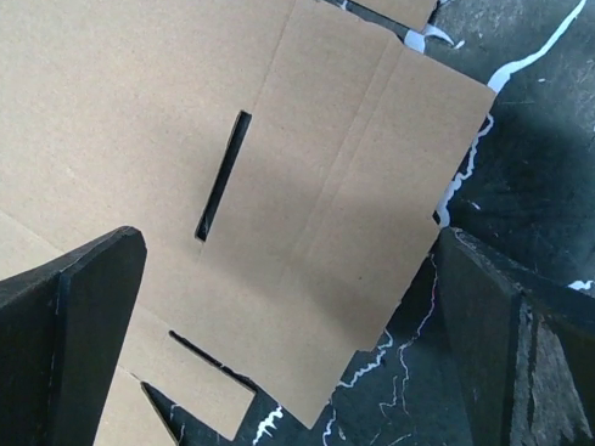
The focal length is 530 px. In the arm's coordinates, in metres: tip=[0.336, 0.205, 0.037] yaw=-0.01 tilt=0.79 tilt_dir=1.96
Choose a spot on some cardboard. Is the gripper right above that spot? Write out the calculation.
Cardboard: at (74, 18)
Where the gripper would land: (313, 221)
Error right in the picture ≈ -0.089 m
Error up in the picture ≈ 0.066 m
Picture right, in the arm's axes = (cos(yaw), sin(yaw)) = (cos(-0.01), sin(-0.01)) = (1.000, -0.010)
Picture up, in the arm's axes = (-sin(yaw), cos(yaw)) = (0.010, 1.000)
Move = error right * picture right + error up * picture up = -0.089 * (1.000, -0.010) + 0.066 * (0.010, 1.000) = (-0.088, 0.067) m
New position = tip + move = (0.336, 0.205) + (-0.088, 0.067) = (0.248, 0.272) m
Distance to move = sqrt((-0.088)^2 + 0.067^2) = 0.111 m
Lined up (within 0.02 m)? 0.111 >= 0.02, so no
